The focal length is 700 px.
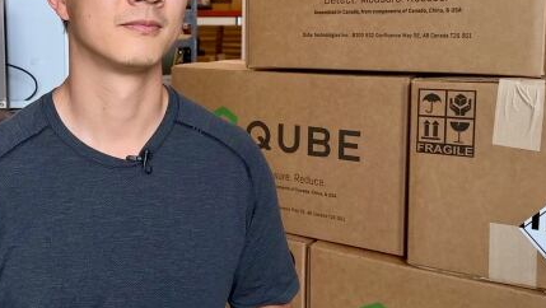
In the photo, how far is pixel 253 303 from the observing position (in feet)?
3.58

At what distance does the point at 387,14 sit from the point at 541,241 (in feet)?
1.69

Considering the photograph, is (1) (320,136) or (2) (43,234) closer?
(2) (43,234)

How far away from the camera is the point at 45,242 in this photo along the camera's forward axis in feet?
2.88

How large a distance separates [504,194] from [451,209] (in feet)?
0.35

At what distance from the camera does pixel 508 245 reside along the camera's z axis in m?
1.36

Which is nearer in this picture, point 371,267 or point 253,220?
point 253,220

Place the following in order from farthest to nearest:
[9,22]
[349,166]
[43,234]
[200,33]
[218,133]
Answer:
[200,33], [9,22], [349,166], [218,133], [43,234]

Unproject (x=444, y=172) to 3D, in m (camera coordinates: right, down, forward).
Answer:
(0.33, 0.03, 1.41)

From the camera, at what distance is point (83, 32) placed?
0.91 meters

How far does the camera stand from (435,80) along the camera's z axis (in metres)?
1.40

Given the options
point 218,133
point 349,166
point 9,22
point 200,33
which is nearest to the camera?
point 218,133

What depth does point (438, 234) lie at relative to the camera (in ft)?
4.69

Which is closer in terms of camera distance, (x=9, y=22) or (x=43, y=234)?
(x=43, y=234)

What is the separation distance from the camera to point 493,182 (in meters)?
1.36

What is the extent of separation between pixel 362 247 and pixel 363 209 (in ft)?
0.28

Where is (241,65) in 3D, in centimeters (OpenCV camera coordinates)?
(-8, -23, 178)

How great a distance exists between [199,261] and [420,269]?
647mm

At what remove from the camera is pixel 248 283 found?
1.09 meters

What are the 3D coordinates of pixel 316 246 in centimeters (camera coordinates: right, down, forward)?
(9, 20, 159)

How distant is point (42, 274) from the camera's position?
2.89ft

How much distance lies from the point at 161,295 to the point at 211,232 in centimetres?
11

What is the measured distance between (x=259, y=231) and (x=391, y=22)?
58cm
